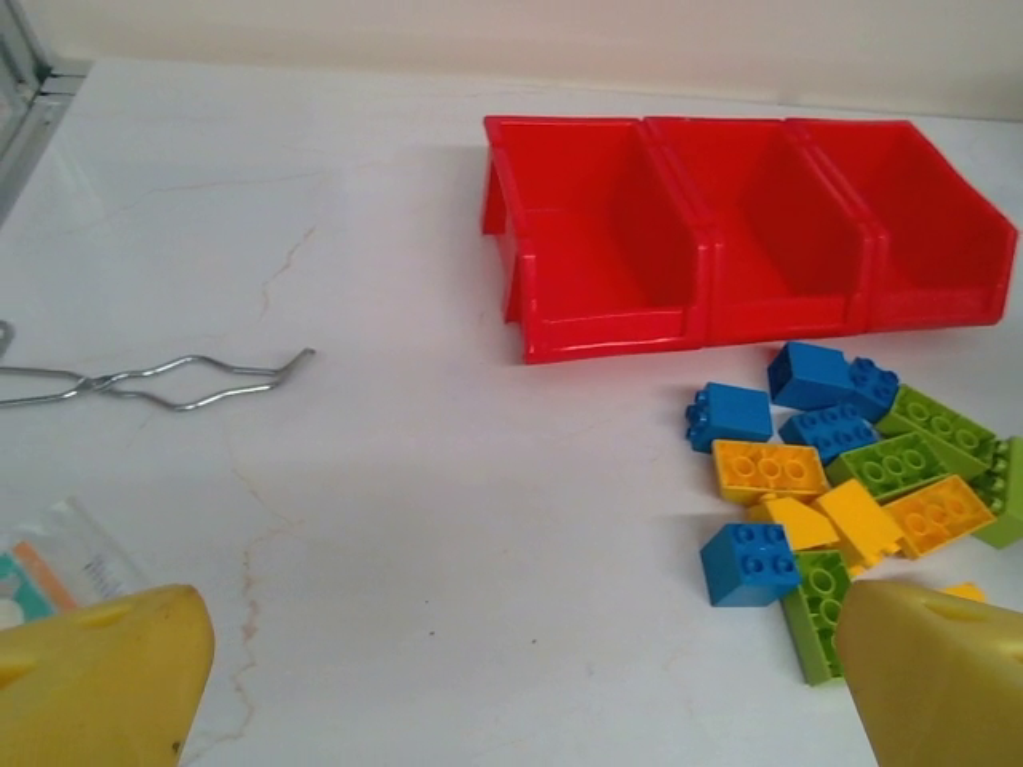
Listing them right to left as the camera sees them, which should I name first, the lime-green plastic brick at (961, 440) or the yellow lego at (755, 470)? the lime-green plastic brick
If sunlight bounced off a mirror at the lime-green plastic brick at (961, 440) and landed on the yellow lego at (755, 470), which way in the frame would the reflected light travel, right or left? left
